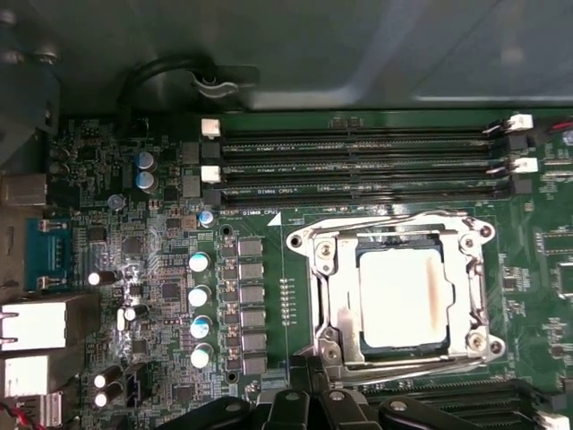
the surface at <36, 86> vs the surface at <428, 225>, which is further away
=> the surface at <428, 225>
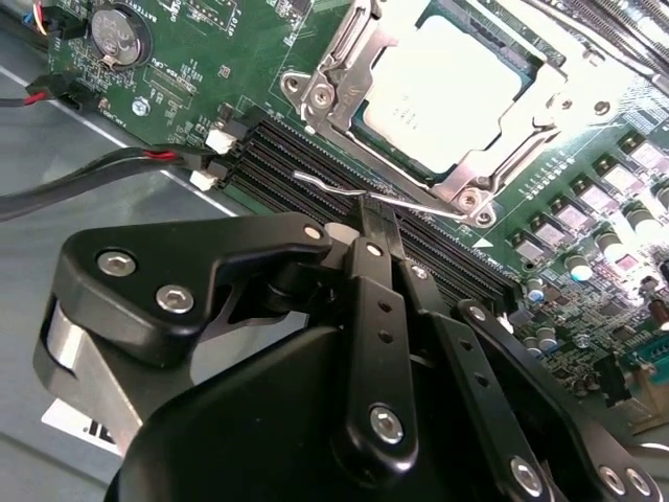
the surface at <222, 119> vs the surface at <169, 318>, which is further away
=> the surface at <222, 119>
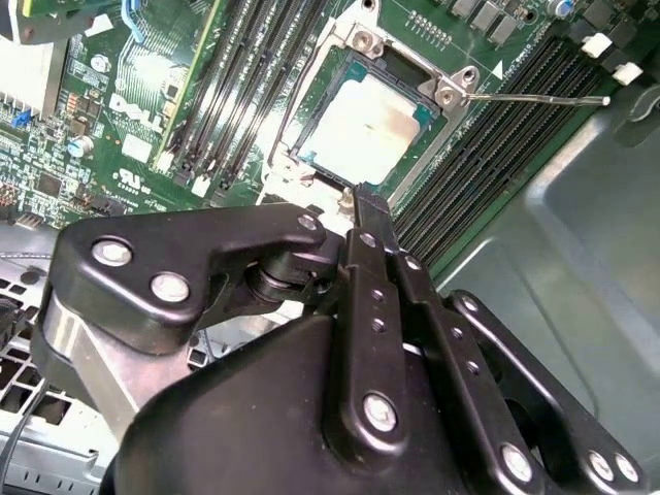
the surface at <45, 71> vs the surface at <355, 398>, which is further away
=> the surface at <45, 71>
